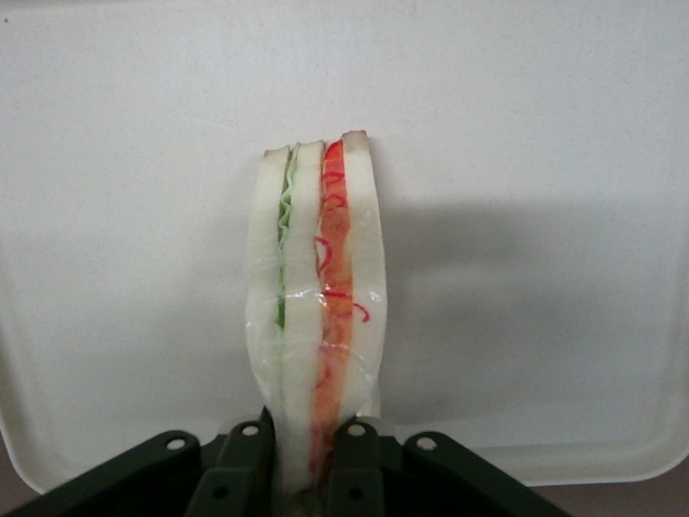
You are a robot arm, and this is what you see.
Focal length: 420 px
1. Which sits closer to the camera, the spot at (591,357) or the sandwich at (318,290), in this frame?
Looks like the sandwich at (318,290).
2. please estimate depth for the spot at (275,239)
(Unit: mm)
About 163 mm from the camera.
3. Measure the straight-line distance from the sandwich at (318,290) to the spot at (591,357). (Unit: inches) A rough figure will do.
Roughly 6 in in a straight line.
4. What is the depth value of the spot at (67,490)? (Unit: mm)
Its depth is about 93 mm.
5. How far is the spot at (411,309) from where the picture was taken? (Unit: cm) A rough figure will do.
I'd estimate 22 cm.
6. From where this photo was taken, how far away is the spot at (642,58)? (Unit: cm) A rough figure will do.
Close to 18 cm.
